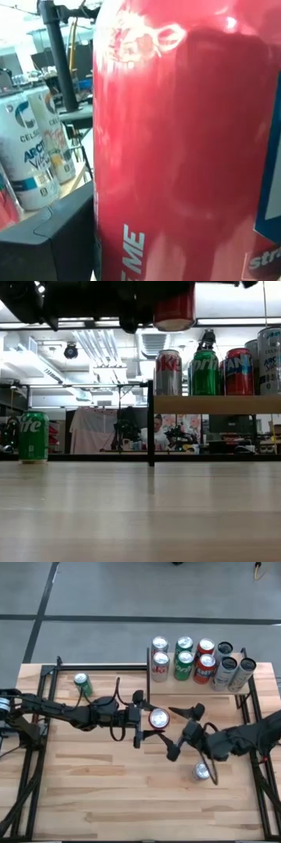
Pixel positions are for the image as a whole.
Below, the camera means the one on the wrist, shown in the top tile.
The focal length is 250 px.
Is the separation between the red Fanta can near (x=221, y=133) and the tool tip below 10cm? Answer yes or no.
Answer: Yes.
